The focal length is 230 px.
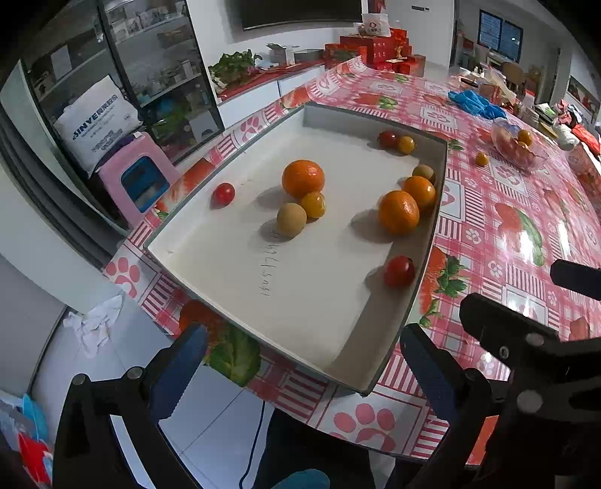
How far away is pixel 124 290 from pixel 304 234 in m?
0.193

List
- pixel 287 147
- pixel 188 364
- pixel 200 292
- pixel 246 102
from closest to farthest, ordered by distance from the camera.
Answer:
pixel 188 364 → pixel 200 292 → pixel 287 147 → pixel 246 102

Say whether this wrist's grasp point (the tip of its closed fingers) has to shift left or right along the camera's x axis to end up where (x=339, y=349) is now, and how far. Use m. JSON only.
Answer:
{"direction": "right", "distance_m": 0.026}

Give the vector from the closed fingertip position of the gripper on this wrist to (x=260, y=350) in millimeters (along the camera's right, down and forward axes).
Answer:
(-30, 32, 25)

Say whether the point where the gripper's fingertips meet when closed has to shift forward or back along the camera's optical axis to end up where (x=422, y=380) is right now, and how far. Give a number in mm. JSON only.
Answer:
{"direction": "back", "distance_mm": 51}

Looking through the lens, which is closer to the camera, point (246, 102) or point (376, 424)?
point (376, 424)

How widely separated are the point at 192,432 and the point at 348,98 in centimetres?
108.1

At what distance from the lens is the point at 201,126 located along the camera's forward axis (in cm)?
122.4

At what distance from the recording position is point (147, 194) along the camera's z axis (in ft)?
3.599

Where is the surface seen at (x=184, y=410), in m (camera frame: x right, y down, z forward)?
(-0.431, 0.559, 0.626)

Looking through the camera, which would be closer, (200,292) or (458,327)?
(458,327)

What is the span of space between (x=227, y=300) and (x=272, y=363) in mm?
62

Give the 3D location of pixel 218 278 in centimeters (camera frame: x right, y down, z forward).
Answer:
(-7.2, 1.8, 18.8)

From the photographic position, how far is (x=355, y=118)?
273mm

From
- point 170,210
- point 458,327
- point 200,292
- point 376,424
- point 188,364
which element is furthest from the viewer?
point 170,210

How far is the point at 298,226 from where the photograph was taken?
190mm

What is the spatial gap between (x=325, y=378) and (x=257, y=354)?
2.32 inches

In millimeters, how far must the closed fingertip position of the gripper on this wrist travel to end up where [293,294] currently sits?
46

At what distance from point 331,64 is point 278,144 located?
6.805 ft

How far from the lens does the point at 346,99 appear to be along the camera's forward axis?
0.374 m

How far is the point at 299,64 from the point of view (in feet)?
4.814

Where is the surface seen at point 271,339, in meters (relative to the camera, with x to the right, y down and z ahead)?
(-0.022, 0.059, 0.159)

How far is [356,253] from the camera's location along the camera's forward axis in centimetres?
18.8

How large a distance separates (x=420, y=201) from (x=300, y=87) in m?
0.306

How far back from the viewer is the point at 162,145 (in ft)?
3.572

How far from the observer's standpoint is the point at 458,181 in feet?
0.764
